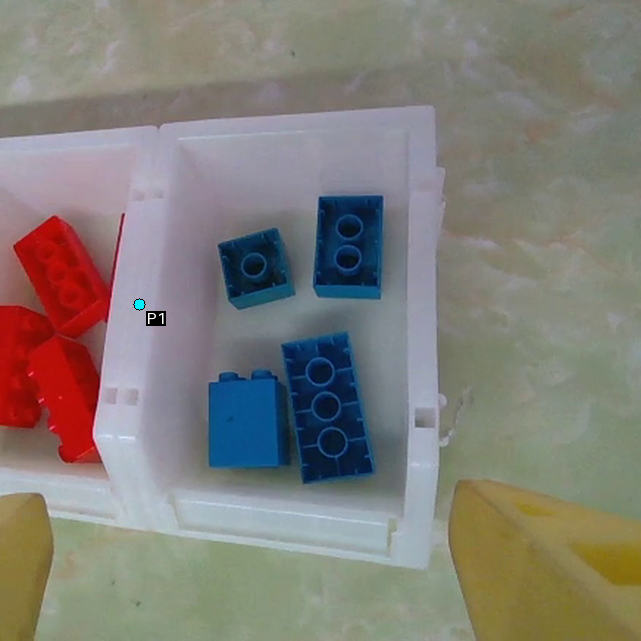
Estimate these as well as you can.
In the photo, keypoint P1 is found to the left of the gripper.
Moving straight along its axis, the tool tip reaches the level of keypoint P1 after 6 in.
